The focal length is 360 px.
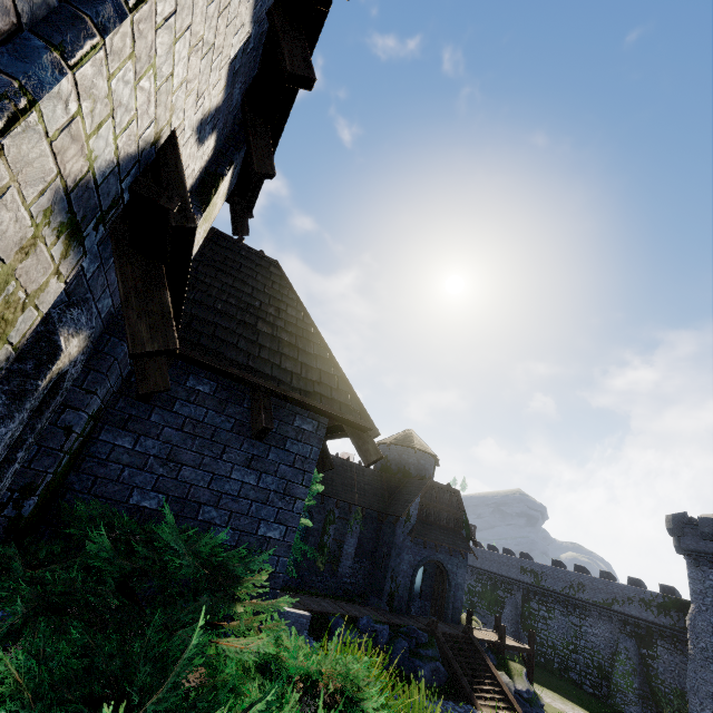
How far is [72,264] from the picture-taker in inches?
68.8

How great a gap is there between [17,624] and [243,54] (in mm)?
5019

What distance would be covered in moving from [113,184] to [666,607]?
49.6 metres

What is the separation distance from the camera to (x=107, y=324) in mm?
3477

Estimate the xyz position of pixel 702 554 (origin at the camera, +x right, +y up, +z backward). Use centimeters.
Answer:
(2943, -1682, -3033)

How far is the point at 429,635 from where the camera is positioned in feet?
68.3

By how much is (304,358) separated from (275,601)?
3214 millimetres

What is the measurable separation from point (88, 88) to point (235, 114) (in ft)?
13.1

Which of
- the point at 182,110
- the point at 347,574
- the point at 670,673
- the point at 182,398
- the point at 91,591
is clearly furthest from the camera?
the point at 670,673

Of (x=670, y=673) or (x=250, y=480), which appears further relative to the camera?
(x=670, y=673)

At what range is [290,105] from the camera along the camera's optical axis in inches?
171

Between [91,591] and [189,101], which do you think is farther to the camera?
[91,591]

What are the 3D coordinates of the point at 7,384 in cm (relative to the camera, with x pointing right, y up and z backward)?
(-203, -16, -207)

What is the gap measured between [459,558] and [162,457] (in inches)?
1130

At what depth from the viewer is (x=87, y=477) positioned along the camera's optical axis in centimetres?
402

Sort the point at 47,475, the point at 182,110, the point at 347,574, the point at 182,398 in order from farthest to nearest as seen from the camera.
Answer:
the point at 347,574 → the point at 182,398 → the point at 47,475 → the point at 182,110

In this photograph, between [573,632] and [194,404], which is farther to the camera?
[573,632]

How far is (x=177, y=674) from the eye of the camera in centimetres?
179

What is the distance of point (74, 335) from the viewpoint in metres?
2.44

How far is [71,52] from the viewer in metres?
1.14

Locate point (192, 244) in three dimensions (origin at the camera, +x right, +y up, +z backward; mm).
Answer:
(-1028, 701, -2230)

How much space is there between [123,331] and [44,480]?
4.75ft

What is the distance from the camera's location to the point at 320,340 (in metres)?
6.30
